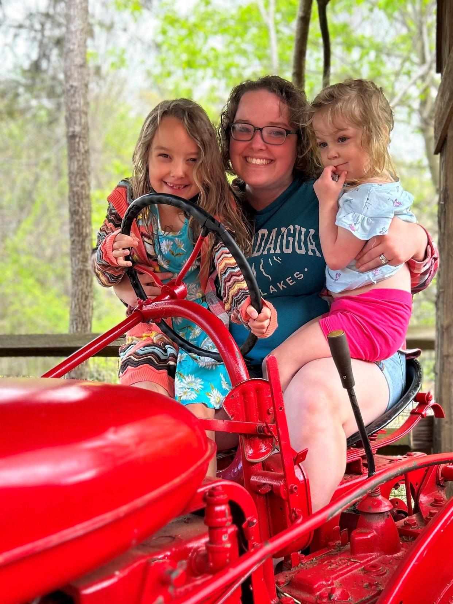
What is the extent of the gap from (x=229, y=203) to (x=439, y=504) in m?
1.16

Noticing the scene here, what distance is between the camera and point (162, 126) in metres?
1.98

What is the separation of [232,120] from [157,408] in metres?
1.45

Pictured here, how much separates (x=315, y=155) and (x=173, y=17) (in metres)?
8.66

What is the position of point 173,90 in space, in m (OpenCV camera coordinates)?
(-1.04, -4.13, 12.53)

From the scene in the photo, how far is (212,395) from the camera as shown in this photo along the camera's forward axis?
6.22ft

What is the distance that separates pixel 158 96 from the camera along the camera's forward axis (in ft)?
47.6

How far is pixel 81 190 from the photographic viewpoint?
16.0ft

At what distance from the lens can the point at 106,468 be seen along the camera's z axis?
0.89 m

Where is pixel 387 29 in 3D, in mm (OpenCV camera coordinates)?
(2756, -4655, 10961)

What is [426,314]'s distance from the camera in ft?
33.6

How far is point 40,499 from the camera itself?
2.69 feet

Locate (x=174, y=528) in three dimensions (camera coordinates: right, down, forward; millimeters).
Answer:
(-97, 424, 1204)

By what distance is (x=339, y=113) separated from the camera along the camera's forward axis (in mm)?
2039

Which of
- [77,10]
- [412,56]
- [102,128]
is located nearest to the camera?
[77,10]

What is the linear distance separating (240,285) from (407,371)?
702 millimetres

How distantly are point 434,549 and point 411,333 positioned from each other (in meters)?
3.26

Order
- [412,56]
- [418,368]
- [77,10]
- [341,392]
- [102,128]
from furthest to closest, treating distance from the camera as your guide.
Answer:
[102,128], [412,56], [77,10], [418,368], [341,392]

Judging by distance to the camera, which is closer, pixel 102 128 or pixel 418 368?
pixel 418 368

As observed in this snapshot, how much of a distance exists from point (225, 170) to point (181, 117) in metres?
0.31

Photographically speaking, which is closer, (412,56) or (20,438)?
(20,438)

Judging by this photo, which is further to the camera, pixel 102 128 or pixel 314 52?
pixel 102 128

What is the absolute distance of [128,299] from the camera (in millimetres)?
2234
